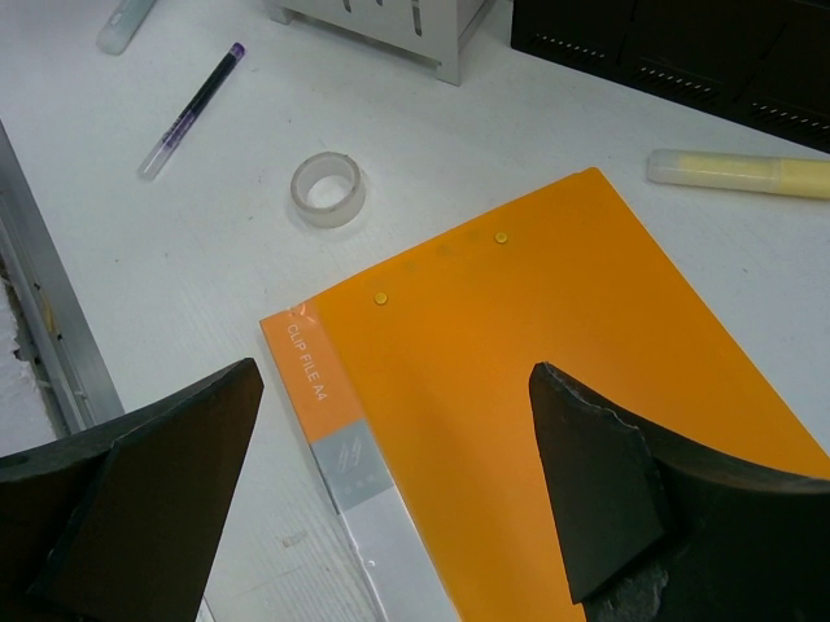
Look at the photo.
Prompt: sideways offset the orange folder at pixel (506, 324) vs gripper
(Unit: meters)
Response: Roughly 0.061 meters right for the orange folder at pixel (506, 324).

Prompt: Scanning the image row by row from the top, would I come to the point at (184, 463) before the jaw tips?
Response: No.

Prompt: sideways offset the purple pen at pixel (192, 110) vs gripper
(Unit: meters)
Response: Roughly 0.174 meters left for the purple pen at pixel (192, 110).

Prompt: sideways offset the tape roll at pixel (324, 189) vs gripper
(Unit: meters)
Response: Roughly 0.061 meters left for the tape roll at pixel (324, 189).

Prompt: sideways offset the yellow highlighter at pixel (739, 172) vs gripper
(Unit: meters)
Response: Roughly 0.213 meters right for the yellow highlighter at pixel (739, 172).

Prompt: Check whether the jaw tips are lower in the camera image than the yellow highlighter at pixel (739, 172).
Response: Yes.

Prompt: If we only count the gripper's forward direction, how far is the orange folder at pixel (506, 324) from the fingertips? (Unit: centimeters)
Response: Something like 11.0 centimeters.

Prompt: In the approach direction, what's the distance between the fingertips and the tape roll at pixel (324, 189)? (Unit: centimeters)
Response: Roughly 22.3 centimeters.

